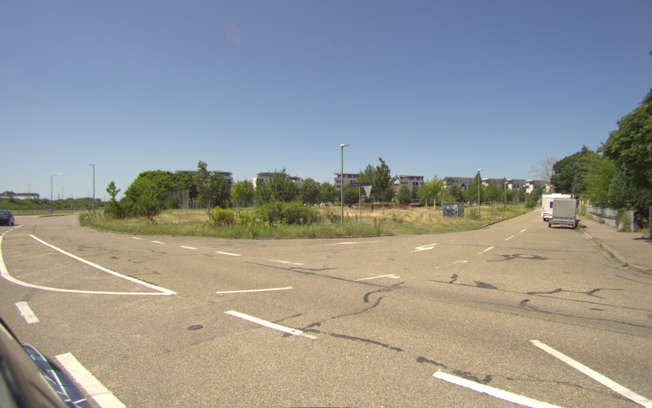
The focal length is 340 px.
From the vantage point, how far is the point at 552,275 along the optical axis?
25.9ft

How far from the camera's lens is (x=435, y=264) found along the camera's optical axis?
944 cm

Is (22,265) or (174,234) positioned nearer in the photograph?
(22,265)

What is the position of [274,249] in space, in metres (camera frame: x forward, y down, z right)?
(14.45, 1.93, -1.99)

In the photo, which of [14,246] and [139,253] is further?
[14,246]

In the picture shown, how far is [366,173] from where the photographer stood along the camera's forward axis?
5254cm

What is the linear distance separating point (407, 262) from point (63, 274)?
908 cm

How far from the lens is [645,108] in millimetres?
11951

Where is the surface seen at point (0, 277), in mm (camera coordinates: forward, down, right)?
(8049, 1730, -7623)

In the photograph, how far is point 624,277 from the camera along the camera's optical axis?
7.56m

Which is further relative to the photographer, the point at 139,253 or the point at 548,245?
the point at 548,245

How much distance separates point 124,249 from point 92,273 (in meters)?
6.25

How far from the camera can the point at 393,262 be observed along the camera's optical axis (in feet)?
33.6

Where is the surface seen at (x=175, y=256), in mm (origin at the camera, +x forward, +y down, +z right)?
(12180, 1872, -5236)

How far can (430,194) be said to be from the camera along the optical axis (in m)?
74.5

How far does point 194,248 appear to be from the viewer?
14.9 metres

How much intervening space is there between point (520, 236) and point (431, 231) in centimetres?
595

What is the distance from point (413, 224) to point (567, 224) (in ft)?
38.5

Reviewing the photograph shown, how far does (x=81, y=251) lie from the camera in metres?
13.6

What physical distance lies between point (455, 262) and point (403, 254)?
2344 mm

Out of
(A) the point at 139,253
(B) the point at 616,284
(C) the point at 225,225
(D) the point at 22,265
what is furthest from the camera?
(C) the point at 225,225

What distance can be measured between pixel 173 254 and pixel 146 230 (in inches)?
527

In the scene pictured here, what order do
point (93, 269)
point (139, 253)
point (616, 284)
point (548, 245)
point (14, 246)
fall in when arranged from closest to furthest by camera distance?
point (616, 284), point (93, 269), point (139, 253), point (548, 245), point (14, 246)
